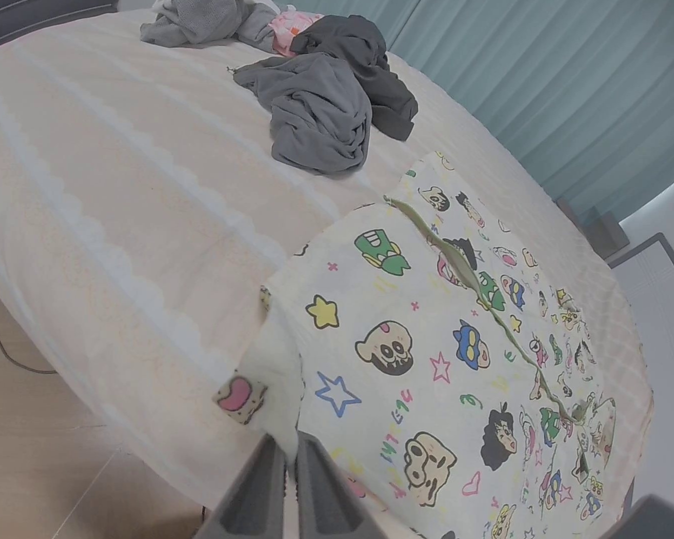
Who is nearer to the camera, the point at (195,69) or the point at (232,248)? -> point at (232,248)
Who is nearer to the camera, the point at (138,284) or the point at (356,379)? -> point at (138,284)
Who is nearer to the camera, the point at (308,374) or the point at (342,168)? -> point at (308,374)
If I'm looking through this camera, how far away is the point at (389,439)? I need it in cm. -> 14
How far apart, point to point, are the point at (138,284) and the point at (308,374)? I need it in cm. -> 11
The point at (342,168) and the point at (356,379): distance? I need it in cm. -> 19
